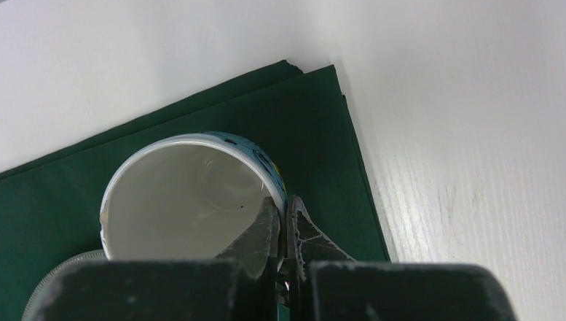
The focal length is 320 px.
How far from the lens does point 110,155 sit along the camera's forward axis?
253mm

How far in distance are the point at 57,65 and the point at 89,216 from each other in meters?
0.126

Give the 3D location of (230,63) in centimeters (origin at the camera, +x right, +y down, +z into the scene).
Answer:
(-3.8, -7.1, 23.3)

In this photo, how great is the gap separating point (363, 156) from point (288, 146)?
54mm

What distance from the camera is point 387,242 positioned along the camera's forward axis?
23.0cm

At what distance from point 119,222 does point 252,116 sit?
0.116 metres

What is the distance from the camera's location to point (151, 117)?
247mm

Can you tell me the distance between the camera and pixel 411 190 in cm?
22.3

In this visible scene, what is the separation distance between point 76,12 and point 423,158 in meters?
0.285

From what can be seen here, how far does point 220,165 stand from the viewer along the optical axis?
21.0 centimetres

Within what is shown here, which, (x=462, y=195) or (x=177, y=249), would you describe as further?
(x=462, y=195)

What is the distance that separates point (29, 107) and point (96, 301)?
0.310 metres

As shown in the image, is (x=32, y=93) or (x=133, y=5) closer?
(x=133, y=5)

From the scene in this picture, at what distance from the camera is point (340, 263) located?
1.33 inches

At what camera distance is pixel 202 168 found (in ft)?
0.674

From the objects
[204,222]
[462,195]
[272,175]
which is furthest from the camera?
[462,195]

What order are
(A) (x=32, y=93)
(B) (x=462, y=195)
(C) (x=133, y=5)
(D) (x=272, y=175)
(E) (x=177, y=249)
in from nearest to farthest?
(D) (x=272, y=175) < (E) (x=177, y=249) < (B) (x=462, y=195) < (C) (x=133, y=5) < (A) (x=32, y=93)

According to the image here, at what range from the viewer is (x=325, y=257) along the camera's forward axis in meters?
0.078

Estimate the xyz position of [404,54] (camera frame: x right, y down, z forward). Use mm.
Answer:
(82, -71, 212)

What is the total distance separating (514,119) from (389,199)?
0.097 m

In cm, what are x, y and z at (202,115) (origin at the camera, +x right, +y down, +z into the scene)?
(-5.9, -3.3, 23.5)

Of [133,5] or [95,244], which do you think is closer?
[133,5]

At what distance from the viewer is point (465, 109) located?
0.210 m
